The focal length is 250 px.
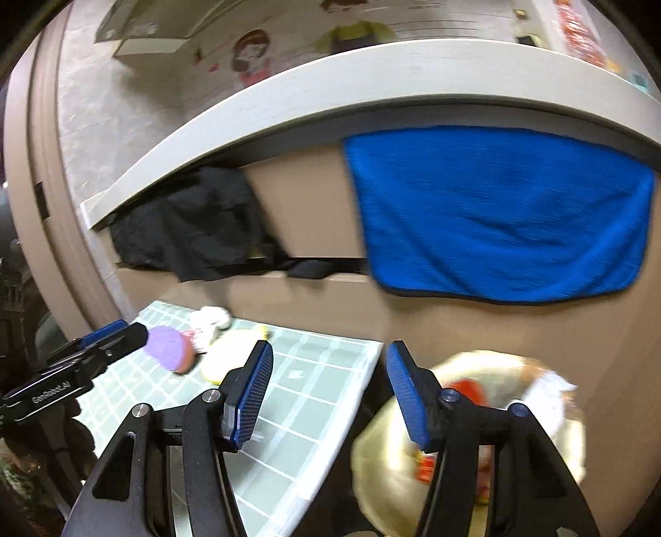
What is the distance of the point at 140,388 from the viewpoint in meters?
0.316

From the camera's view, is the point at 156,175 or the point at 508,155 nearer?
the point at 508,155

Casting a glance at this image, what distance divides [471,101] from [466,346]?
272mm

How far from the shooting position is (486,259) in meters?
0.208

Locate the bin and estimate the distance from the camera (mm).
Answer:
[394,464], 175 mm

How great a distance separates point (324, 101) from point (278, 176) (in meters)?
0.106

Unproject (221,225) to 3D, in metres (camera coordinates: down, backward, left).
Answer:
(-0.074, -0.323, 0.148)

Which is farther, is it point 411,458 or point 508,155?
point 411,458

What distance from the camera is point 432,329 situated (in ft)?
0.942

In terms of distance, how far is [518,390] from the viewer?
8.47 inches

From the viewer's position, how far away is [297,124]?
21.8 cm

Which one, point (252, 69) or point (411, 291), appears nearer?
point (411, 291)

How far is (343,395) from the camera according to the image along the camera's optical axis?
269 mm

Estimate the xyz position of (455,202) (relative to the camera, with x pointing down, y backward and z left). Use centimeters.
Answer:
(-6.7, -19.6, -11.1)

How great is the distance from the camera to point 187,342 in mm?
351

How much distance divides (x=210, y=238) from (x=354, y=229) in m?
0.224

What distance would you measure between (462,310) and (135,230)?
0.630 meters

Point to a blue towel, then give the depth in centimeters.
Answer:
(496,215), 18.5 centimeters

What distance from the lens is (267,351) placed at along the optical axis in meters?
0.108
